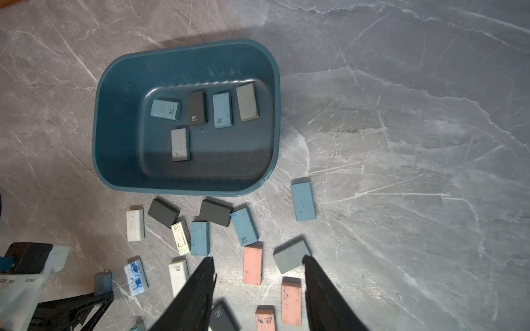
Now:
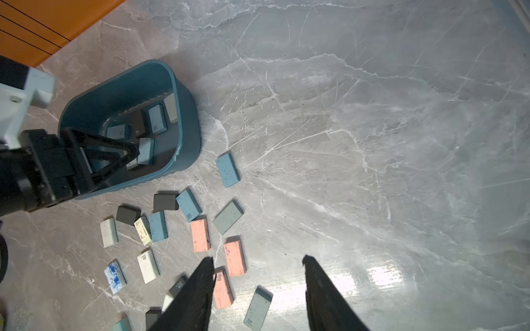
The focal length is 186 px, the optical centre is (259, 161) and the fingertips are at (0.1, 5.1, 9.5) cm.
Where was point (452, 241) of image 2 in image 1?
out of view
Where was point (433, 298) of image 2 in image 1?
out of view
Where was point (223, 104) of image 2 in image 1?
[312, 117]
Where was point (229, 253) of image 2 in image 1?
[287, 298]
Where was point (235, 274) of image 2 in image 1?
[290, 323]
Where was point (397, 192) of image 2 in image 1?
[512, 293]
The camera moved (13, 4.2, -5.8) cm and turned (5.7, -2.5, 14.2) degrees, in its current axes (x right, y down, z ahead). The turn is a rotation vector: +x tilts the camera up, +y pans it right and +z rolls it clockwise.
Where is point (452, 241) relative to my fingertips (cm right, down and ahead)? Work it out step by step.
Match in image 1: out of view, so can't triangulate
Depth by eye ≈ 21.2 cm
Right of the camera ≈ 22.1 cm
Down from the camera ≈ 8.5 cm
From the fingertips = (right, down, depth) − fingertips = (22.1, 8.5, 21.2) − (0.1, 5.1, 9.5) = (22.0, 3.4, 11.7) cm
Between the fingers? no
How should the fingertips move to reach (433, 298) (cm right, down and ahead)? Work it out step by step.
Match in image 1: out of view, so can't triangulate
Depth by eye ≈ 21.1 cm
Right of the camera ≈ 19.9 cm
Down from the camera ≈ 14.5 cm
From the fingertips = (right, down, depth) − fingertips = (19.9, 14.5, 21.1) − (0.1, 5.1, 9.5) = (19.8, 9.4, 11.6) cm
Between the fingers? no
